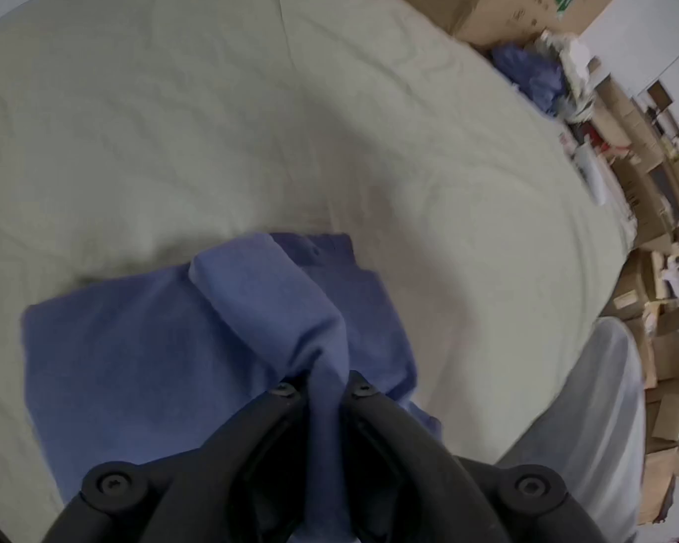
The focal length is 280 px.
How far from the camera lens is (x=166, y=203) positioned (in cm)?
16.6

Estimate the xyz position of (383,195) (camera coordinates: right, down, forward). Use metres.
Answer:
(0.037, -0.062, 0.224)

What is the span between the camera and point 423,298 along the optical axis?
208 millimetres

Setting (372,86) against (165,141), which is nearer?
(165,141)

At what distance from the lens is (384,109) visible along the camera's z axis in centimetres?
26.2

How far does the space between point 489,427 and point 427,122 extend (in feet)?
1.03

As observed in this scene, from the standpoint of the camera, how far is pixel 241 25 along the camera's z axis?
0.806 feet

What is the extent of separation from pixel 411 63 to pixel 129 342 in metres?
0.44

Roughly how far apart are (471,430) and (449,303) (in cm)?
10.9

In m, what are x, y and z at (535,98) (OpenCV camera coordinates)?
(0.433, -0.364, 0.438)

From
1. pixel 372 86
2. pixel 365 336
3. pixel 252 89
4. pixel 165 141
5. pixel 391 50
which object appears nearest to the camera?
pixel 365 336

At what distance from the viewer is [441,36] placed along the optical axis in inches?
16.40

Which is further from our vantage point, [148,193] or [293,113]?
[293,113]

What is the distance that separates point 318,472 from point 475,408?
172 mm

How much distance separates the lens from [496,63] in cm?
46.6

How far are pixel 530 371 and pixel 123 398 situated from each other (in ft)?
1.07

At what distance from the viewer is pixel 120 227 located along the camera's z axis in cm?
15.1

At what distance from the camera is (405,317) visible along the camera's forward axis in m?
0.20

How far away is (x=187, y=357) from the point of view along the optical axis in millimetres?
131

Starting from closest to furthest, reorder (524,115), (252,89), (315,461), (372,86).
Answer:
(315,461)
(252,89)
(372,86)
(524,115)

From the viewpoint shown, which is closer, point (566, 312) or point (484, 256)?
point (484, 256)

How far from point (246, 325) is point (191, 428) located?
0.06 metres

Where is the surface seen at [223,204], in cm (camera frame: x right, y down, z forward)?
(-8.0, -4.6, 18.0)
